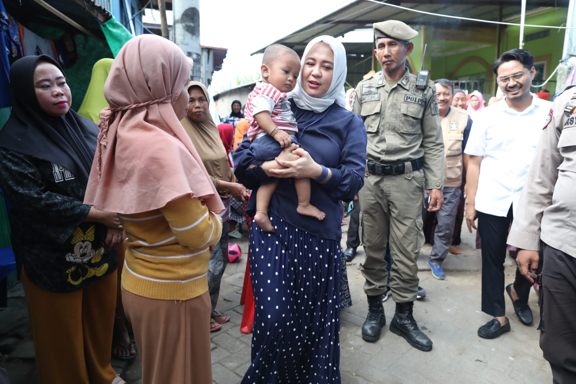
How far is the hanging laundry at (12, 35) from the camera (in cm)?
301.6
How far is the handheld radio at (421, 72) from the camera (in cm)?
306.2
